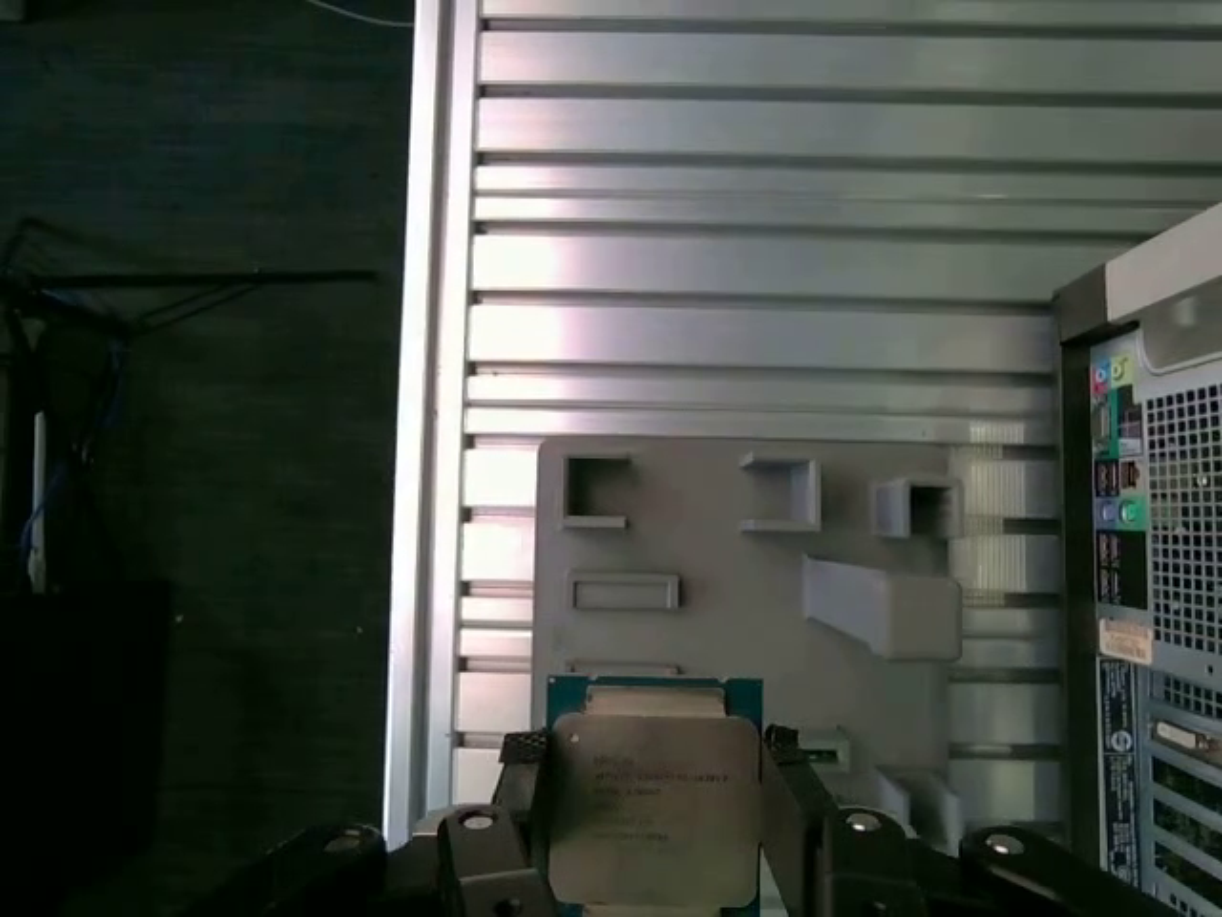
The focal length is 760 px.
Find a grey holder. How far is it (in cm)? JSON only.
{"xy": [905, 616], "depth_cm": 26.0}
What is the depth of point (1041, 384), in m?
0.410
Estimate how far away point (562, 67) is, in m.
0.427
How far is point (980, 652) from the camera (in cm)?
40.1
